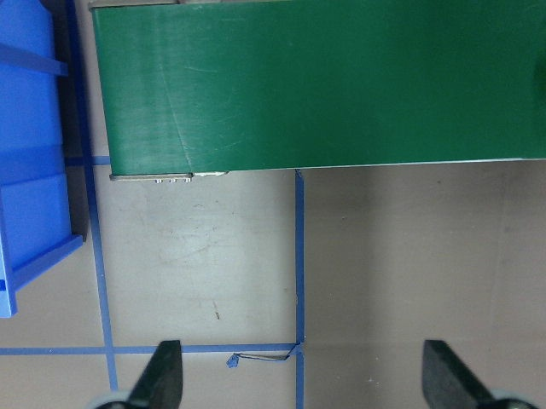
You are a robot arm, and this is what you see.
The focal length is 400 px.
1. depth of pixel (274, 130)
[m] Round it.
0.37 metres or so.
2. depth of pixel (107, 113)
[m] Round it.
0.37 metres or so.
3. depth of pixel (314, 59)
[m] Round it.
0.36 metres or so.
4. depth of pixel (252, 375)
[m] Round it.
0.51 metres or so.
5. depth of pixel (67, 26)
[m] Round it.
0.42 metres or so.
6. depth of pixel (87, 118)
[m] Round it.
0.44 metres or so.
